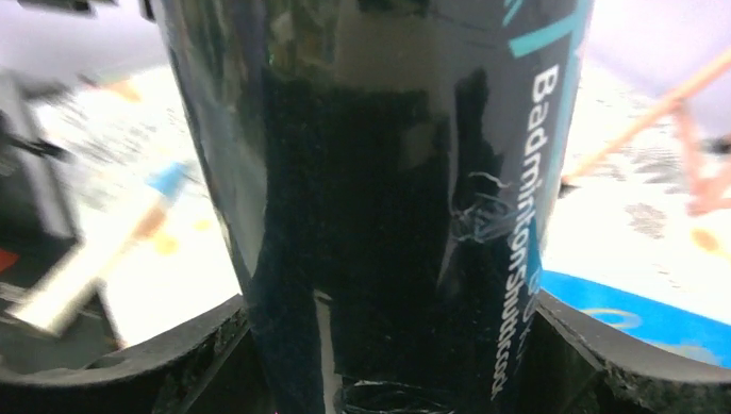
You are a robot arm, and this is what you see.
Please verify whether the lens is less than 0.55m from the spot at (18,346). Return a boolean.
true
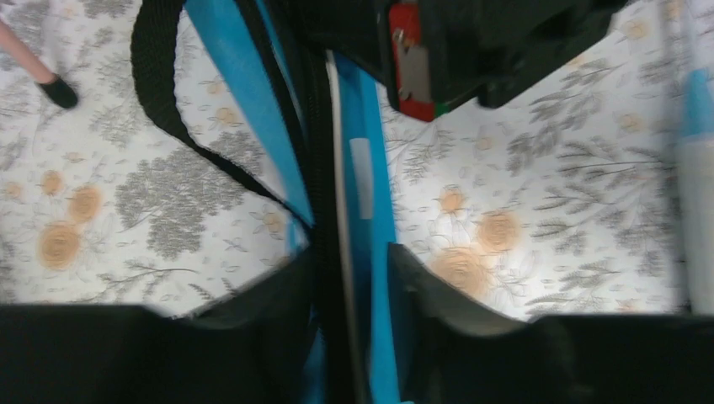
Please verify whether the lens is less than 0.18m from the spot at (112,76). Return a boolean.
false
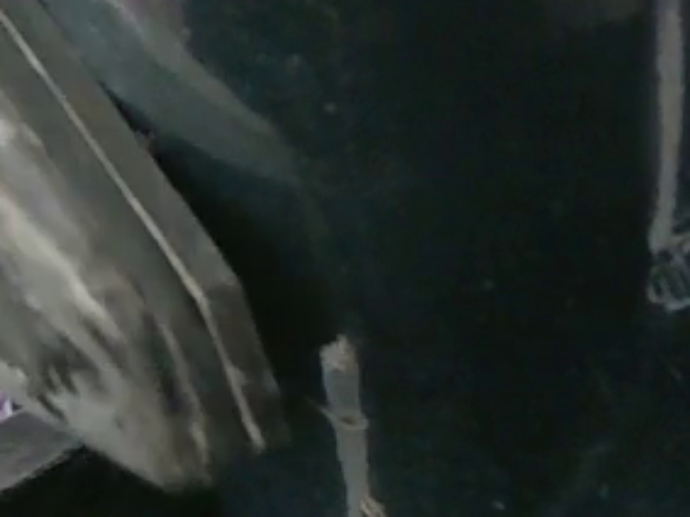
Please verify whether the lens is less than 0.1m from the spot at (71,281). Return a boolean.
true
